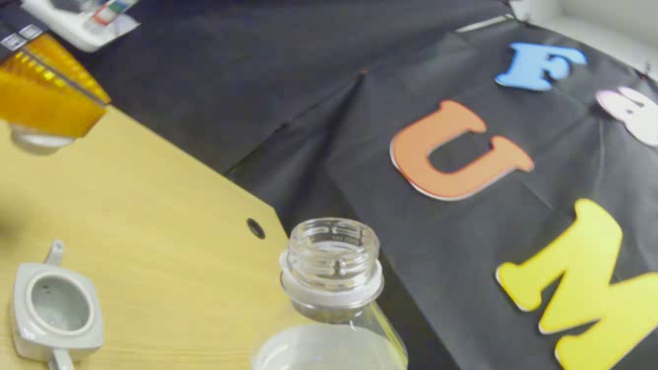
The spot at pixel 379,362 and the spot at pixel 491,47 differ in depth, and the closer of them is the spot at pixel 379,362.
From the viewpoint of this photo, the spot at pixel 133,369 is 8.3 inches away.
The z-distance from the camera to the spot at pixel 262,143 is 47.8 inches.
